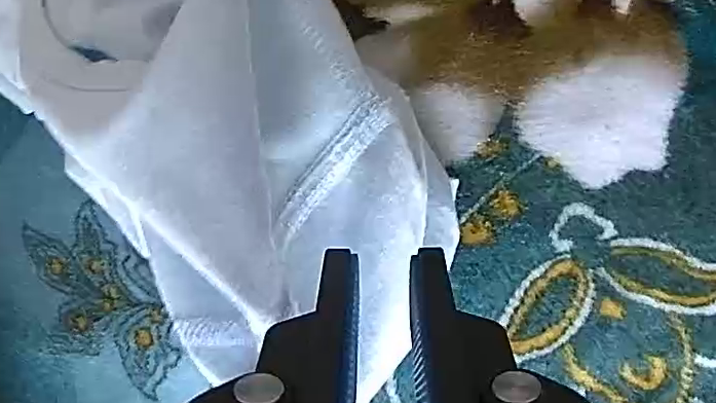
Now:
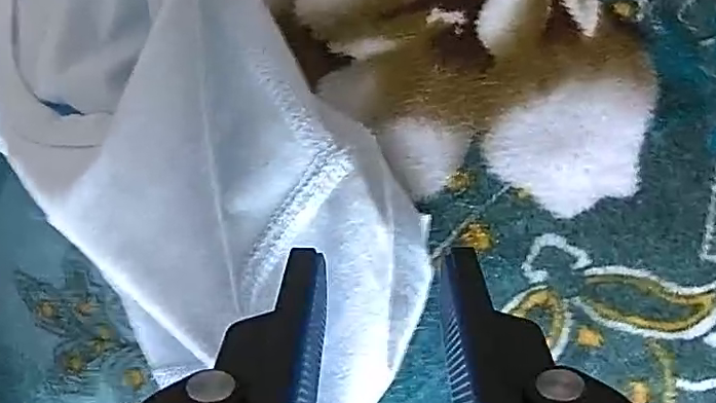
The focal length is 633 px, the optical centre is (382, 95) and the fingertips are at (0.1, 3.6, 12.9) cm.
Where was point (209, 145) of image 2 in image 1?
[252, 89]
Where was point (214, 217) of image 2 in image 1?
[255, 158]
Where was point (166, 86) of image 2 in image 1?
[212, 29]
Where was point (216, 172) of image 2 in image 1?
[258, 115]
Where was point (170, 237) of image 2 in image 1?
[203, 180]
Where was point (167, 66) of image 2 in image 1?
[214, 9]
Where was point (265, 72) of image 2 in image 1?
[309, 23]
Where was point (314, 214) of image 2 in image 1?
[353, 164]
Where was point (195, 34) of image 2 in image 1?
out of view
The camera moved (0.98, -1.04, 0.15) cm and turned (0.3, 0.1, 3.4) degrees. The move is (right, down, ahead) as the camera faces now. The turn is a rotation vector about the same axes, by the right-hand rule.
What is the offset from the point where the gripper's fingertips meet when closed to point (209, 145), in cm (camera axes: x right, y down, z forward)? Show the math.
Match in image 1: (252, 89)
Lens distortion: small
Corrected for the turn = (252, 89) rotated by (-0.3, -0.1, -3.4) degrees = (251, 100)
Parallax in y = 100 - 145 = -45 px
Pixels from centre = 100 - 95 = 5 px
Depth = (focal length × move down - pixels from centre × move ahead) / parallax = (633 × (-1.04) - 5 × 0.15) / (-45) = (-658.32 - 0.75) / (-45) = -659.07 / (-45) = 14.6 cm
Right of the camera = (x - centre x) × depth / focal length = (209 - 382) × 14.6 / 633 = -4.0 cm
Down from the camera = (y - centre y) × depth / focal length = (145 - 95) × 14.6 / 633 = 1.2 cm
From the fingertips = (right, down, depth) - fingertips = (-4.0, 1.2, 14.6) - (0.1, 3.6, 12.9) = (-4.1, -2.4, 1.7) cm
Would the fingertips close on that exact spot? no
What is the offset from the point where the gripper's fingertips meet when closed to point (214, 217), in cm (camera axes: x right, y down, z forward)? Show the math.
Match in image 1: (255, 158)
Lens distortion: small
Corrected for the turn = (255, 158) rotated by (-0.3, -0.1, -3.4) degrees = (258, 169)
Parallax in y = 169 - 217 = -48 px
Pixels from centre = 169 - 95 = 74 px
Depth = (focal length × move down - pixels from centre × move ahead) / parallax = (633 × (-1.04) - 74 × 0.15) / (-48) = (-658.32 - 11.1) / (-48) = -669.42 / (-48) = 13.9 cm
Right of the camera ≈ -3.8 cm
Down from the camera ≈ 2.8 cm
From the fingertips = (right, down, depth) - fingertips = (-3.8, 2.8, 13.9) - (0.1, 3.6, 12.9) = (-3.9, -0.8, 1.0) cm
Would the fingertips close on that exact spot? maybe
